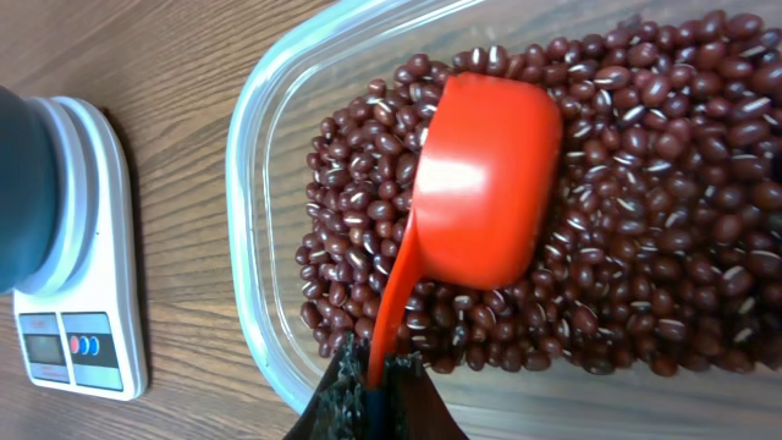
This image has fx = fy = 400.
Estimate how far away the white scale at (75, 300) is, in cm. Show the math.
Actual size ≈ 21.0 cm
Edge pixels: (57, 98), (85, 392)
Apparent size = √((85 − 57)² + (392 − 98)²) = 295 px
Distance = focal length × actual size ÷ apparent size = 400 × 21.0 ÷ 295 = 28.5 cm
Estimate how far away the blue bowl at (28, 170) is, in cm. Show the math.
Actual size ≈ 10.5 cm
Edge pixels: (28, 109), (28, 275)
Apparent size = 275 − 109 = 166 px
Distance = focal length × actual size ÷ apparent size = 400 × 10.5 ÷ 166 = 25.3 cm
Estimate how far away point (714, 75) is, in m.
0.096
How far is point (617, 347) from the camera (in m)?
0.102
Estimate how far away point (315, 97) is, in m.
0.203
